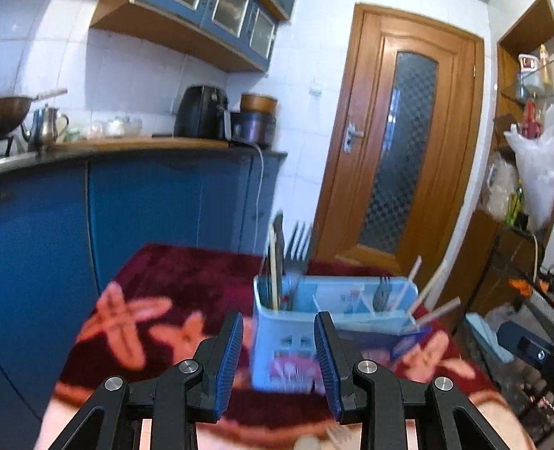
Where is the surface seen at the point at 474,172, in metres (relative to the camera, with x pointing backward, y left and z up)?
(-1.149, -1.142, 0.344)

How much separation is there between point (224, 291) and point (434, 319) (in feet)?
1.279

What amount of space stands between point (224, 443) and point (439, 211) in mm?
1537

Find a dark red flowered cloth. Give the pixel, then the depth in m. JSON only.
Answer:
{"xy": [187, 275], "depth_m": 0.415}

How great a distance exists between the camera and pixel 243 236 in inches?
54.48

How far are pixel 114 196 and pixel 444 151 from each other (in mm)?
1556

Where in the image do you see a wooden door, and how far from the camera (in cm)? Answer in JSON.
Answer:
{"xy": [402, 142], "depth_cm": 130.2}

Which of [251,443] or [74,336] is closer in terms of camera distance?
[251,443]

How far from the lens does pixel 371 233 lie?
1493mm

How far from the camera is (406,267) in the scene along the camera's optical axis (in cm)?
143.8

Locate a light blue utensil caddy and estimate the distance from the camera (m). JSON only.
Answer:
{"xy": [286, 341], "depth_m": 0.210}

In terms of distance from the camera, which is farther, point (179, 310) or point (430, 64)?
point (430, 64)

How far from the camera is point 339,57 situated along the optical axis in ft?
4.263

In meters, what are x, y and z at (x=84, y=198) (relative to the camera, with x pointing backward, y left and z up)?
(-0.476, 0.451, 0.075)

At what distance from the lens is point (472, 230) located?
106.5 centimetres

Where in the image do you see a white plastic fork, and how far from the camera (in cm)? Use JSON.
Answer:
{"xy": [338, 438], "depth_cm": 17.3}

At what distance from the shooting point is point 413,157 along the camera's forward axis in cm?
129.9

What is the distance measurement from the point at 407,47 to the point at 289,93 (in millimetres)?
815

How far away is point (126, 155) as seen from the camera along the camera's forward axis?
0.566 meters

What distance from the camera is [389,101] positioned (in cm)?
126.7

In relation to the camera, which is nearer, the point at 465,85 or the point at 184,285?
the point at 184,285
